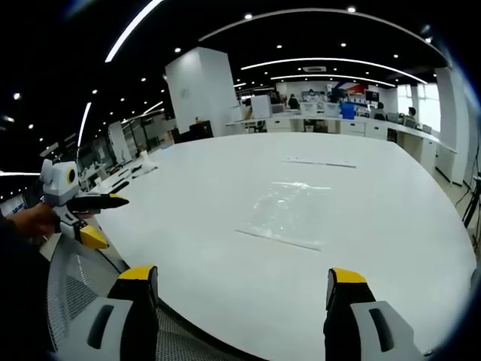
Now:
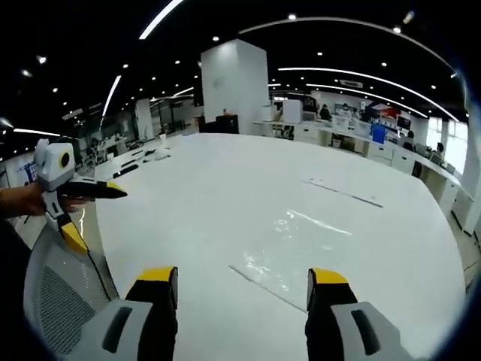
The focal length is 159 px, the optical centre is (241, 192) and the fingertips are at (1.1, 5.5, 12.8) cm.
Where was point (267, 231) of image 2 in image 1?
[261, 200]
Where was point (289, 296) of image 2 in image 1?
[297, 240]
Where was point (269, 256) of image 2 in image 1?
[267, 216]
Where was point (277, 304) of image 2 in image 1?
[287, 248]
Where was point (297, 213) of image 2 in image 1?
[282, 183]
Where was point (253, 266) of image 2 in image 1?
[256, 227]
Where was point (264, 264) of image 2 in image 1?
[265, 222]
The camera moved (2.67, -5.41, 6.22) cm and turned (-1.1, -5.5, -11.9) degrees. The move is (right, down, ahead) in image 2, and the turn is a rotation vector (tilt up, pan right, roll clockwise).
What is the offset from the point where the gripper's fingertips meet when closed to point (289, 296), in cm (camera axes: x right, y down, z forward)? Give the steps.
Match in image 1: (297, 240)
Lens distortion: too large to triangulate
Depth by eye ≈ 19.0 cm
Right of the camera ≈ 7.2 cm
Down from the camera ≈ 15.4 cm
Offset = (right, down, depth) − fingertips = (7.2, 15.4, 19.0) − (1.1, 5.5, 12.8) = (6.1, 9.9, 6.2) cm
If I closed now, would that point be between the fingertips? no
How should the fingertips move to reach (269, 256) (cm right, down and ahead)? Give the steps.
Match in image 1: (267, 216)
Lens distortion: too large to triangulate
Depth by eye ≈ 26.3 cm
Right of the camera ≈ 5.0 cm
Down from the camera ≈ 11.3 cm
Offset = (right, down, depth) − fingertips = (5.0, 11.3, 26.3) − (1.1, 5.5, 12.8) = (3.9, 5.8, 13.5) cm
If I closed now, would that point be between the fingertips? no
